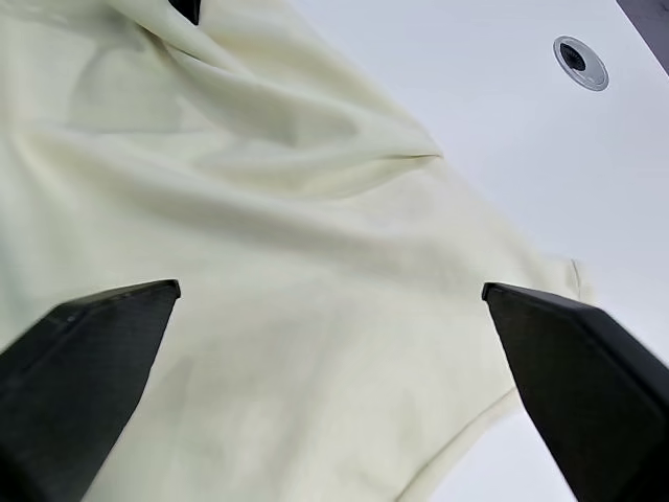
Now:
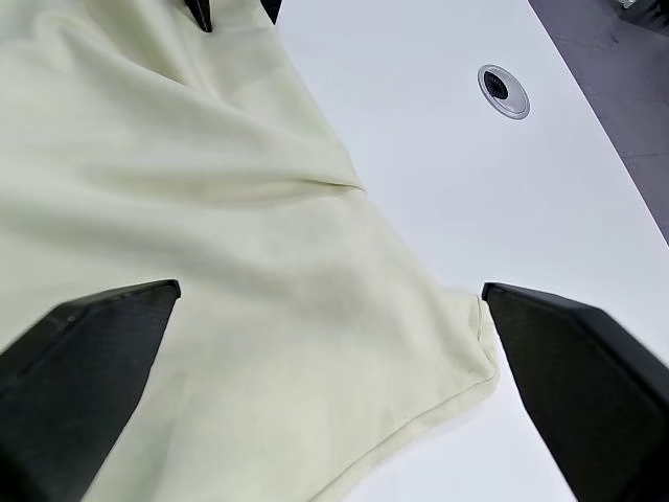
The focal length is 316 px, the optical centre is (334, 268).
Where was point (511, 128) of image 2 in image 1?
[591, 99]
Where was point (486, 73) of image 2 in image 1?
[562, 45]
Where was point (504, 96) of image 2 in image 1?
[582, 68]
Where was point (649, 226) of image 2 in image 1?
out of view
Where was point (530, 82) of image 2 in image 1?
[604, 51]
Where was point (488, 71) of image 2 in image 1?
[564, 43]
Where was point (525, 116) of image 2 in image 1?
[604, 88]
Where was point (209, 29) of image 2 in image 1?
moved
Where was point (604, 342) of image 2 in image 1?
on the gripper
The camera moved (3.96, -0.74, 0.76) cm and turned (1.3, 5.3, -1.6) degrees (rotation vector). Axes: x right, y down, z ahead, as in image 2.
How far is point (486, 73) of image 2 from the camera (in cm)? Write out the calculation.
Match in image 1: (562, 45)
Lens distortion: small
Without the rotation = (562, 45) rotated by (-1.3, -5.3, 1.6) degrees = (523, 74)
Parallax in x = 523 - 486 = 37 px
Pixels from centre = 523 - 334 = 189 px
Depth = (focal length × move right - pixels from centre × move ahead) / parallax = (316 × 3.96 - 189 × 0.76) / 37 = (1251.36 - 143.64) / 37 = 1107.72 / 37 = 29.9 cm
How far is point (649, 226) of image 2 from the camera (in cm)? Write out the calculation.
Match in image 1: out of view, so can't triangulate
Depth by eye ≈ 31.2 cm
